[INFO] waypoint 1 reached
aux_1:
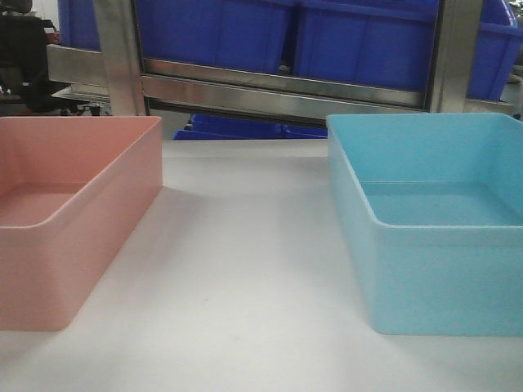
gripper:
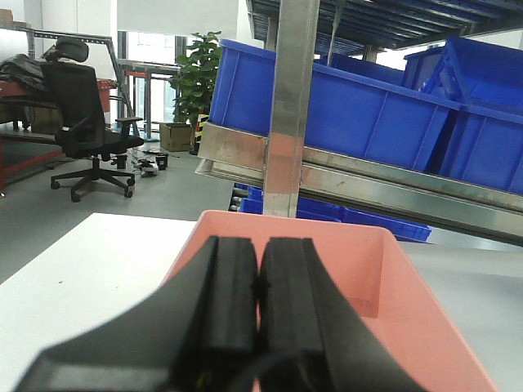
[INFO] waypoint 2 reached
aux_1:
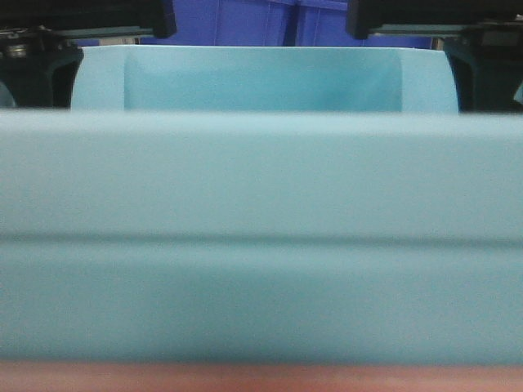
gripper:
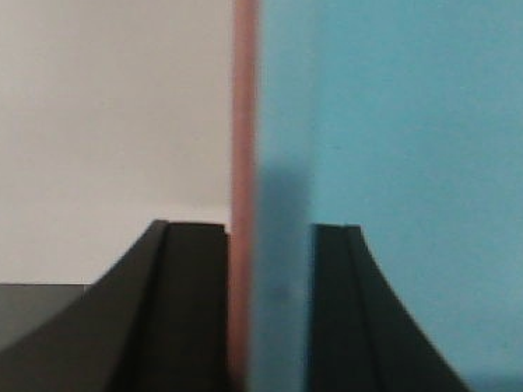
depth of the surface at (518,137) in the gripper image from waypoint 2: 0.196 m
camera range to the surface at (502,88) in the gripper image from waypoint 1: 0.952 m
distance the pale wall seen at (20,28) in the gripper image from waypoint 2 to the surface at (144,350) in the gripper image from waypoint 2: 0.182 m
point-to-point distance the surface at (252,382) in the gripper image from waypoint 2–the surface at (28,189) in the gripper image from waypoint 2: 0.205 m
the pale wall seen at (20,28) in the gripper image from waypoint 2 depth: 0.235 m
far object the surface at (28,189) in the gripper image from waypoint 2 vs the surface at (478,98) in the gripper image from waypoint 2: The surface at (28,189) in the gripper image from waypoint 2
